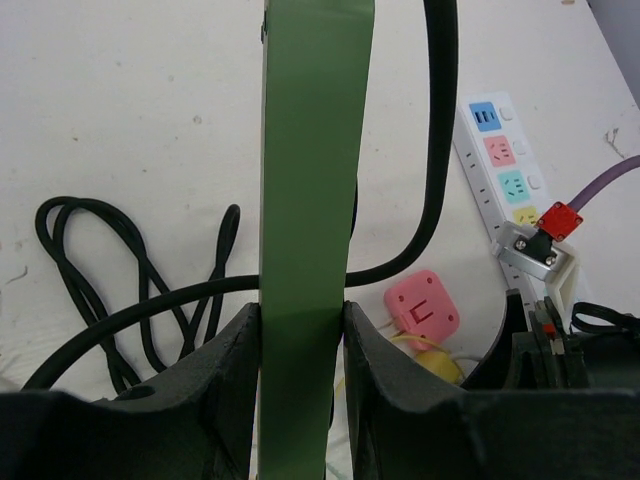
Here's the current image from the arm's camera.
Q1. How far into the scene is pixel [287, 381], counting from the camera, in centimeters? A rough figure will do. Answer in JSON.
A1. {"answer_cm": 13}

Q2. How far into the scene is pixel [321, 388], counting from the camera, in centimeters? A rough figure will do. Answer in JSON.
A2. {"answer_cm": 14}

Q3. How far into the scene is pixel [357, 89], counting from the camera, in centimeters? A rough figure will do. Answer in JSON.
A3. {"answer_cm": 11}

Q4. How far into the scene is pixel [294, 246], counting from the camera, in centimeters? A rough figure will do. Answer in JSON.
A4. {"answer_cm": 12}

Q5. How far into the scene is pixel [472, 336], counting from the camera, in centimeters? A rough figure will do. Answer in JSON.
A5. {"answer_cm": 38}

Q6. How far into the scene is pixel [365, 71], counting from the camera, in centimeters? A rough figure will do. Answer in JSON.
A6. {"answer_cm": 11}

